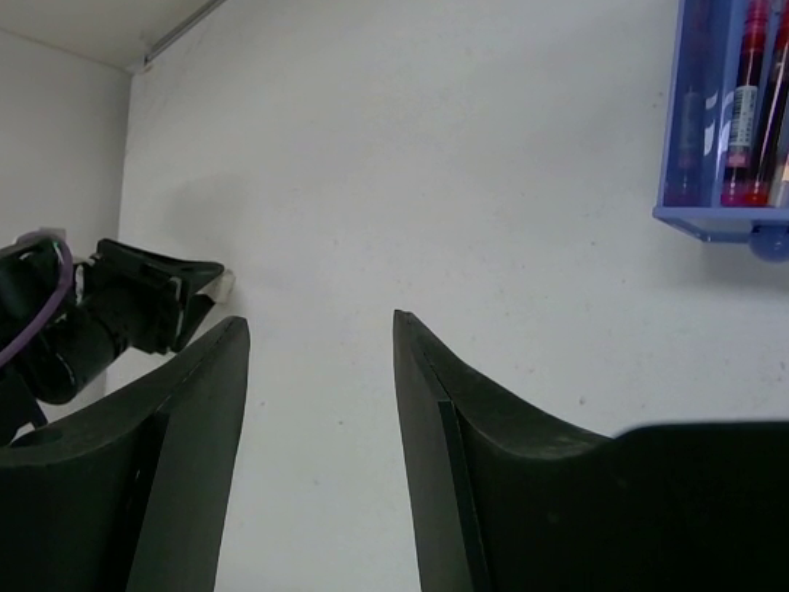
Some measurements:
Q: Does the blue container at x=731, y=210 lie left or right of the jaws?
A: right
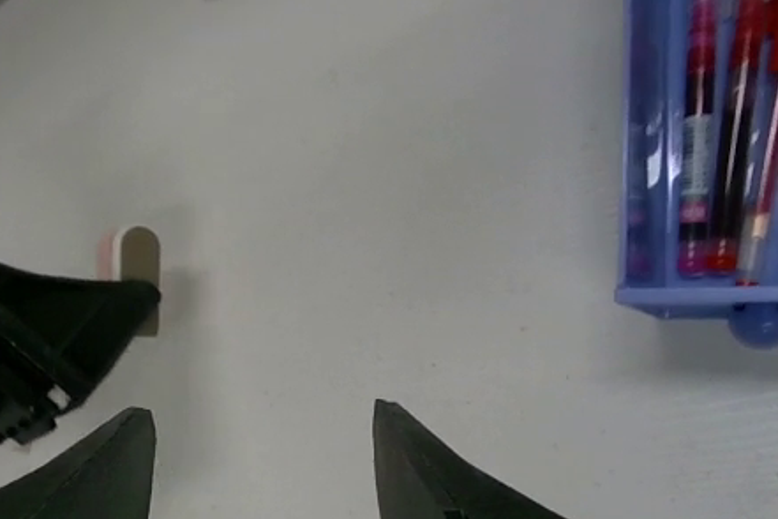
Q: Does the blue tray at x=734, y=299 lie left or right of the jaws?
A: right
